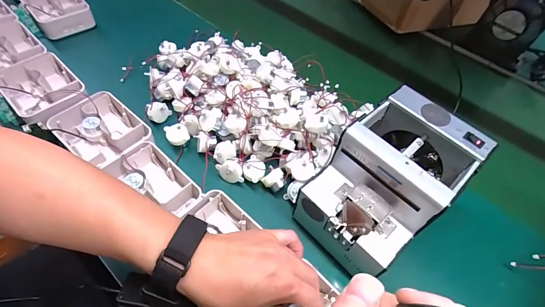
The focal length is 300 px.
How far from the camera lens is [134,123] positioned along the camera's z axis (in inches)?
18.33

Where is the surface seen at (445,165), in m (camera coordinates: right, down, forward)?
(0.204, 0.014, 0.358)

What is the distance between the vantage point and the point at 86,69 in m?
0.629

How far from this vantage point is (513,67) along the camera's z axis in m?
0.687

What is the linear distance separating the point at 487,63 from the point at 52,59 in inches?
35.39

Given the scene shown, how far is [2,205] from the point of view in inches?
9.76

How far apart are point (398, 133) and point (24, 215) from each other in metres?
0.397

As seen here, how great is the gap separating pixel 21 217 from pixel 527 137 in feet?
2.393

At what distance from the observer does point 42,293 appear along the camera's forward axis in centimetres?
43.3

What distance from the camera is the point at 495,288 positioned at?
38.7 cm

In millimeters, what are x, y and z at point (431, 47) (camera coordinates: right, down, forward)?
(415, -275, 793)

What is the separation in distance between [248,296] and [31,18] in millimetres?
688

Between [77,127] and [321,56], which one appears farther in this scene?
[321,56]

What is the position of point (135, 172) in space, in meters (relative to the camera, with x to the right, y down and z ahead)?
(-0.182, 0.025, 0.405)

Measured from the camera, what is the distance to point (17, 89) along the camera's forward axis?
496mm

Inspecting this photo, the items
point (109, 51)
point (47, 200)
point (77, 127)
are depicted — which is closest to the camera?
point (47, 200)

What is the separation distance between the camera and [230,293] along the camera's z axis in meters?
0.252

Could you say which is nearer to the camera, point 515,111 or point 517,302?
point 517,302

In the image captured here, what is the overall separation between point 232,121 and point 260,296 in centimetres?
27.1

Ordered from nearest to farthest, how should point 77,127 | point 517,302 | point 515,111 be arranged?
point 517,302
point 77,127
point 515,111

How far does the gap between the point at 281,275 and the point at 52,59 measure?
1.761 ft

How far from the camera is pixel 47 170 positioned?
257 mm

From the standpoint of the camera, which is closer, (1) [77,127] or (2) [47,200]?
(2) [47,200]
